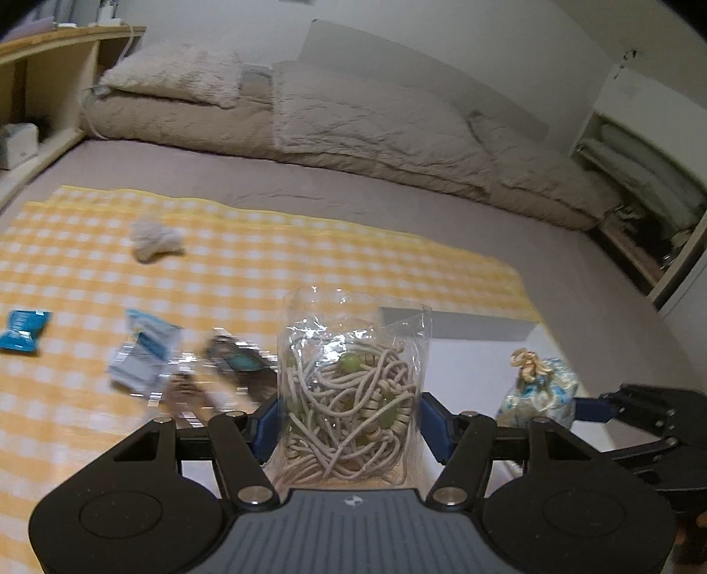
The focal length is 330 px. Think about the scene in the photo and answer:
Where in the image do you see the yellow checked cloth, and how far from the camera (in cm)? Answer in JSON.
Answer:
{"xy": [264, 264], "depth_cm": 45.1}

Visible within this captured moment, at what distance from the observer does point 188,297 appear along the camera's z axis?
36.5 cm

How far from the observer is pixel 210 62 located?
577 millimetres

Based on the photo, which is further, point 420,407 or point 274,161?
point 274,161

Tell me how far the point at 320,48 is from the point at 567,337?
112.0 centimetres

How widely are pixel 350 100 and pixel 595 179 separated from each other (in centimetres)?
132.7

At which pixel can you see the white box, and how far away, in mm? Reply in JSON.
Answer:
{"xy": [464, 353], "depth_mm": 449}

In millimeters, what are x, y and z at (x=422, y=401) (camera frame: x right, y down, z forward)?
(31, 35, 142)

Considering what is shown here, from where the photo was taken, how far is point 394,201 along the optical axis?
749 millimetres

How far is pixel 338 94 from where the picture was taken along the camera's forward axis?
0.755 metres

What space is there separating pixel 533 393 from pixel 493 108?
1.392 m

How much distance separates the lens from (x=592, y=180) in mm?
1222

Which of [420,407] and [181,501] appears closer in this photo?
[181,501]

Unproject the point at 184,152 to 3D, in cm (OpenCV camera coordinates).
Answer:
(-39.3, -39.7, 61.9)

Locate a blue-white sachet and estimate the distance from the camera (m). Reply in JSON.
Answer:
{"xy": [144, 348], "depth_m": 0.273}

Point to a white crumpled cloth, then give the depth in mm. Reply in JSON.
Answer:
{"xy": [154, 240], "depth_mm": 365}

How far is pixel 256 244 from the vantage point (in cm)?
47.5

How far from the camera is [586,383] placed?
0.506 m

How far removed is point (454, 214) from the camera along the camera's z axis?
2.700ft

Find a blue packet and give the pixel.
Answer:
[22, 331]

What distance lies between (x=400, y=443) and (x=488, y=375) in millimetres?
349

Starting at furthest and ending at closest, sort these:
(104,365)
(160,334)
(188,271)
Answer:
1. (188,271)
2. (160,334)
3. (104,365)
